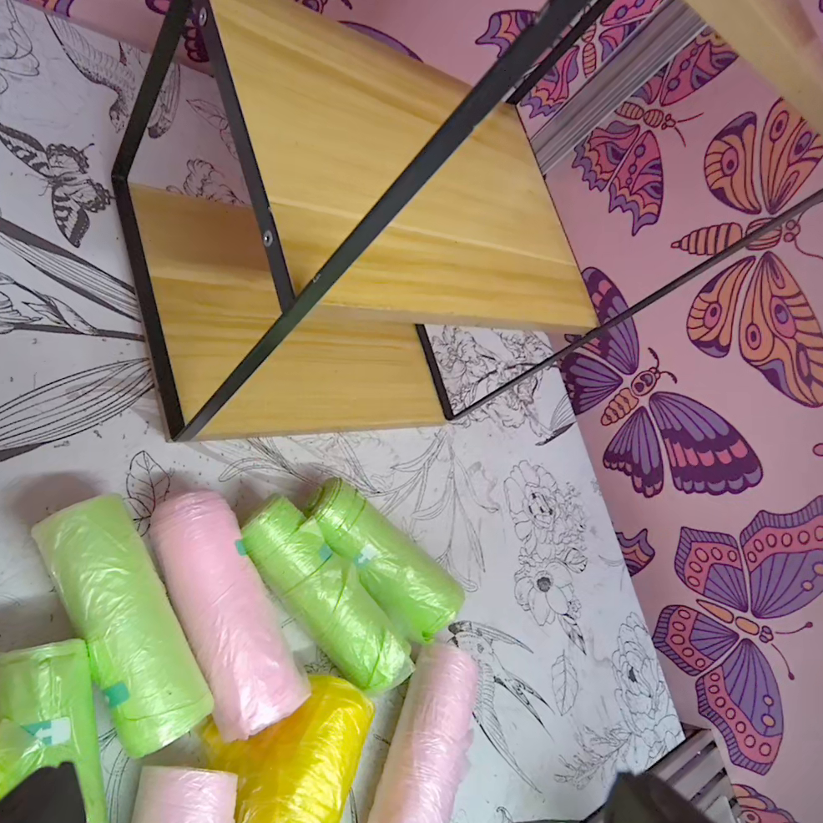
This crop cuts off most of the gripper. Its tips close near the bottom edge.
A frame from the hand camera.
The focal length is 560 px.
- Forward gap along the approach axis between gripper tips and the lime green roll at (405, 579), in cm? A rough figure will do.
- 28 cm
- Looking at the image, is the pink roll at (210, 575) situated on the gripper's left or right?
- left
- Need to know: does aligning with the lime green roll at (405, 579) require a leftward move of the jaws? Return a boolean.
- false
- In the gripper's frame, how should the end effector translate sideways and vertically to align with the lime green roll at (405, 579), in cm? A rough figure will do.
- right: 4 cm, then down: 16 cm
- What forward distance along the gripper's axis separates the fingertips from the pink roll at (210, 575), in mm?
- 217 mm
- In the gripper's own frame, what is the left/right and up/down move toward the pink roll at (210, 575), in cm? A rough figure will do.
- left: 8 cm, then down: 11 cm
